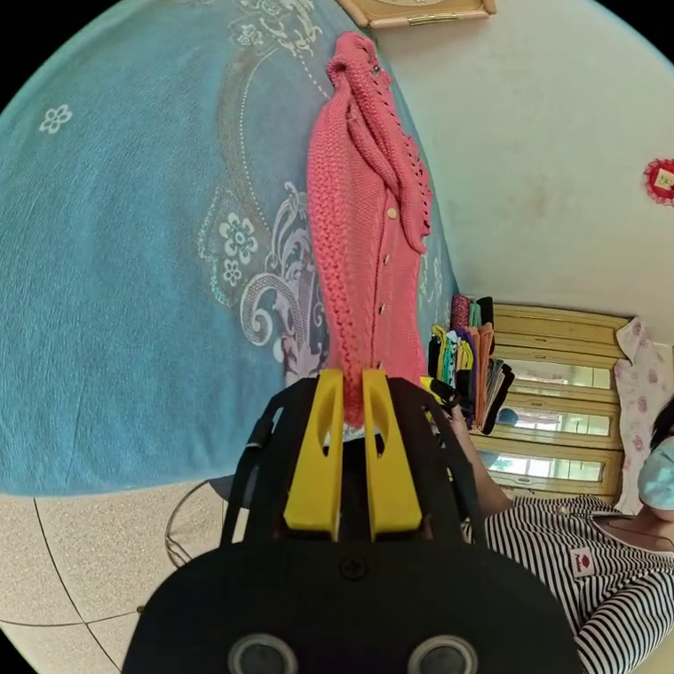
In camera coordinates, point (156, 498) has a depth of 52 cm.
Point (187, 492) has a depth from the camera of 62 cm.
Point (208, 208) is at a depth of 16 cm.
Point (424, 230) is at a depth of 65 cm.
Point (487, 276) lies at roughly 162 cm from the camera.
